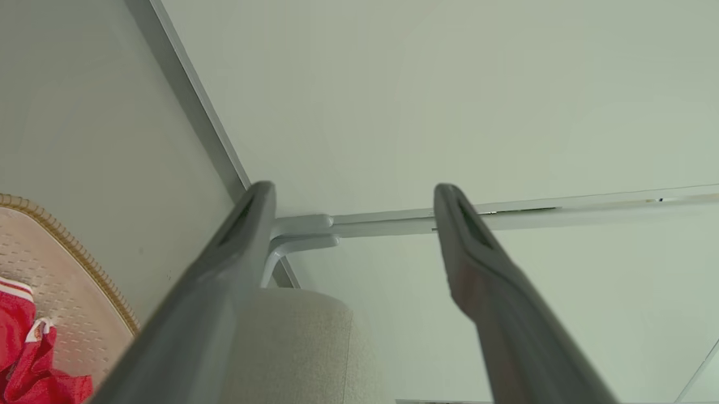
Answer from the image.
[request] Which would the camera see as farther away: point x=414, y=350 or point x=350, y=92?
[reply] Point x=414, y=350
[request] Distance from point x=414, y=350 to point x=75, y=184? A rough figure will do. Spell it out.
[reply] One hundred six centimetres
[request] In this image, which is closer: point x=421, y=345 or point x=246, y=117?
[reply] Point x=246, y=117
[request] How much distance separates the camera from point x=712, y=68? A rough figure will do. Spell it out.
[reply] Sixty centimetres
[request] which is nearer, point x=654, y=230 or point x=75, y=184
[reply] Point x=75, y=184
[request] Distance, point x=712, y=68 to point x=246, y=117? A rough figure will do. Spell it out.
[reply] Seventy-seven centimetres
